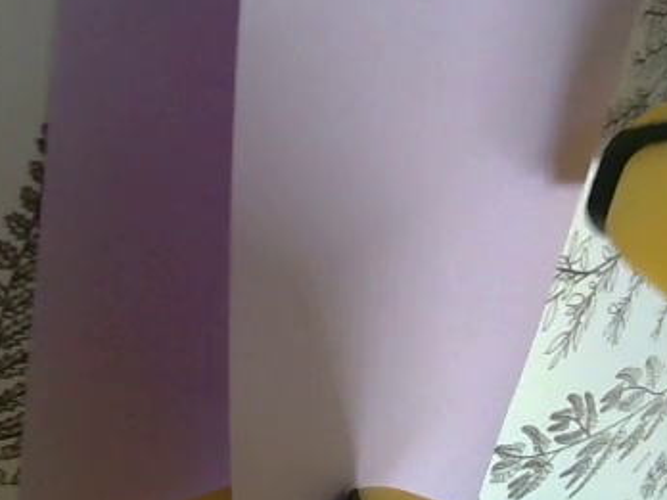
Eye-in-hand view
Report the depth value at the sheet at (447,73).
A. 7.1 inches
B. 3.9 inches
B.
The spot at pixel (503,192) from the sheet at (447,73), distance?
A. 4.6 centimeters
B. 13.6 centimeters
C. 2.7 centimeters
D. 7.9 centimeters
C.
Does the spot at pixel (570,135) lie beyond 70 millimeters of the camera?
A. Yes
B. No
A.
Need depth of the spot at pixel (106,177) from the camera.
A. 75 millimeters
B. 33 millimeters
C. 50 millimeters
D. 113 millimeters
A.
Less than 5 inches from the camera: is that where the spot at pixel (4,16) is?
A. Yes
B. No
A.
